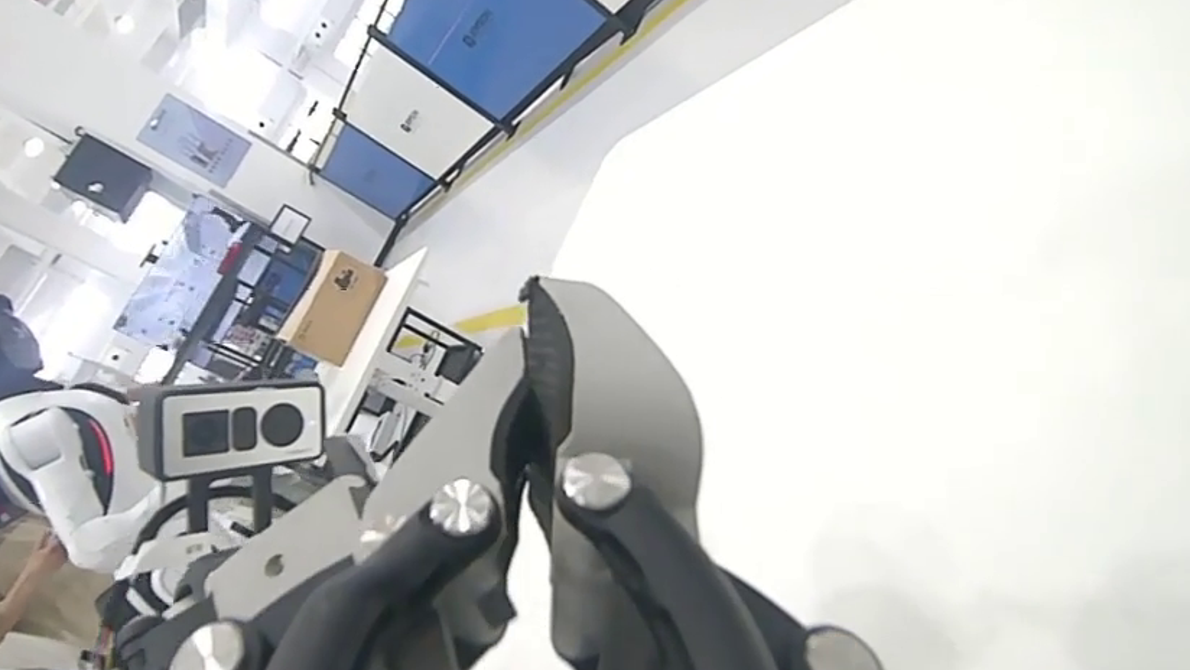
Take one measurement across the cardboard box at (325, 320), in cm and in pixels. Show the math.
Actual span ≈ 27.4 cm
Edges: (309, 354), (356, 259)
Span in pixels = √((356 − 309)² + (354 − 259)²) = 106 px
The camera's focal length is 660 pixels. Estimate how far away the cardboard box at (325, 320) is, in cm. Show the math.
Depth = focal length × actual span / span in pixels = 660 × 27.4 / 106 = 170.6 cm
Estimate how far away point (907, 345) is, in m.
0.288
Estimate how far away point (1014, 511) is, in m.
0.221
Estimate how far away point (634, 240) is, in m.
0.561
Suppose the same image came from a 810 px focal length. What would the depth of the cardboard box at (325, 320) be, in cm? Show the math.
Depth = focal length × actual span / span in pixels = 810 × 27.4 / 106 = 209.4 cm
